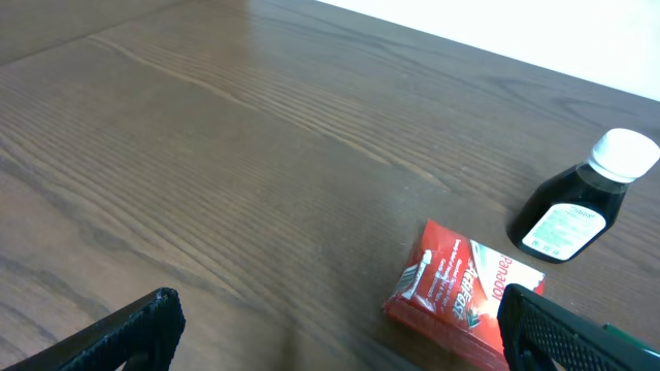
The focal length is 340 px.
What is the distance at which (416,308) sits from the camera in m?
0.206

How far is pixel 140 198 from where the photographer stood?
277 mm

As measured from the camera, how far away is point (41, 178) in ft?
0.927

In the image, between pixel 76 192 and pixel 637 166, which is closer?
pixel 637 166

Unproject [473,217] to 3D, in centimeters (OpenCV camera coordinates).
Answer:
(12.5, 2.8, 29.5)

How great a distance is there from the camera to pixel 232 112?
367 mm

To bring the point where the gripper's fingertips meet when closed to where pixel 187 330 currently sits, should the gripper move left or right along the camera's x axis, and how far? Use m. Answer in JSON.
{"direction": "left", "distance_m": 0.091}

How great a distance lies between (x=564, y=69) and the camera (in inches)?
20.14

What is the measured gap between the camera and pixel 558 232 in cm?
24.7

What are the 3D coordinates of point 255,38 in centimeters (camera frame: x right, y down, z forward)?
(-11.5, -22.0, 49.6)

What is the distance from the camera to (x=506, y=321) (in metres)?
0.092

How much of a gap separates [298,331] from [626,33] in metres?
0.571

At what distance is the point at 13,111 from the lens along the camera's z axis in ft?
1.105

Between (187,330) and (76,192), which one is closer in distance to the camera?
(187,330)

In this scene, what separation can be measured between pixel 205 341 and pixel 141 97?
291 mm

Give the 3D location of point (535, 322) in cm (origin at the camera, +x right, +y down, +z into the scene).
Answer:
(4.8, 3.2, 7.8)

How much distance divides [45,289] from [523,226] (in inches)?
13.71

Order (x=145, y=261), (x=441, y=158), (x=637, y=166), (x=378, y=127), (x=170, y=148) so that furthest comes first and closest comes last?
(x=378, y=127) > (x=441, y=158) > (x=170, y=148) > (x=145, y=261) > (x=637, y=166)

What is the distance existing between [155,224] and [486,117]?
37.4cm

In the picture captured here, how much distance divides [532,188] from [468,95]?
165mm

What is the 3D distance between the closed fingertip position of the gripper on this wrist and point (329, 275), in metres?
0.153

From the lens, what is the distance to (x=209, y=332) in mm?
211

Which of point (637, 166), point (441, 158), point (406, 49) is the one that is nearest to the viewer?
point (637, 166)

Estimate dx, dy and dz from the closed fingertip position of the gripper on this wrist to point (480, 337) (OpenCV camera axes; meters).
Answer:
(0.087, 0.055, 0.100)

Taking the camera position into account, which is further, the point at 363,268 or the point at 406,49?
the point at 406,49

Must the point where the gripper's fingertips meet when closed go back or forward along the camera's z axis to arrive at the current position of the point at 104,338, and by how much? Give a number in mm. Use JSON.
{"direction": "back", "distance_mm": 30}

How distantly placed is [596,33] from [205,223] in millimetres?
569
